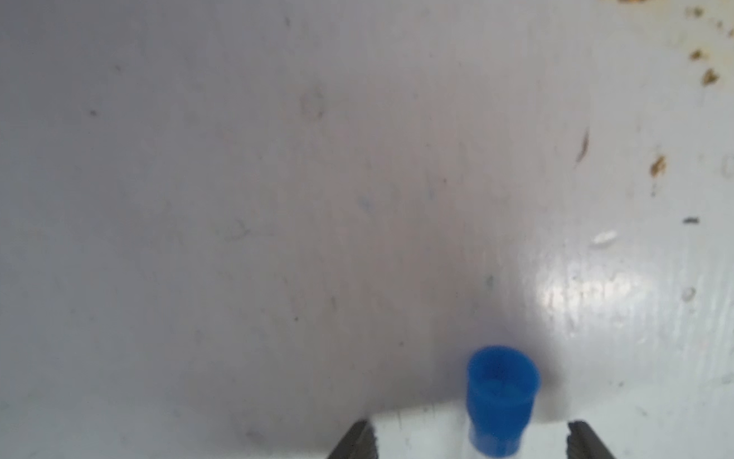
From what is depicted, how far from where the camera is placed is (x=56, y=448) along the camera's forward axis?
110 mm

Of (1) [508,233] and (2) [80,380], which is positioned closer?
(1) [508,233]

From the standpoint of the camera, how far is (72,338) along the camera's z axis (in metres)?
0.097

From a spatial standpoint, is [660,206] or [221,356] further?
[221,356]

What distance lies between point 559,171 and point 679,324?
5.2 cm

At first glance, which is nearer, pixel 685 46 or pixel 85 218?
pixel 685 46

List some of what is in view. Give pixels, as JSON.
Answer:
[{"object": "blue cap", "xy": [502, 399]}]

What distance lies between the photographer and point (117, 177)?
0.273 ft

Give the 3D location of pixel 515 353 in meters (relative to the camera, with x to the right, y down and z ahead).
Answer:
(0.037, 0.029, 0.088)

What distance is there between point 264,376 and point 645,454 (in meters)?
0.109

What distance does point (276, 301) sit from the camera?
90mm

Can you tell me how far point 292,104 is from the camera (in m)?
0.074

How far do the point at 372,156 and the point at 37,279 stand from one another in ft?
0.238

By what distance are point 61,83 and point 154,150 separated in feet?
0.055

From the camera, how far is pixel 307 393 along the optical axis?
99mm

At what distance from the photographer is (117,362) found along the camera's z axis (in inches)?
3.90

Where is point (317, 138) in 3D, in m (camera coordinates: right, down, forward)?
(-0.009, -0.017, 0.076)

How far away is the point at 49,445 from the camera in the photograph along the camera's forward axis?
109 millimetres
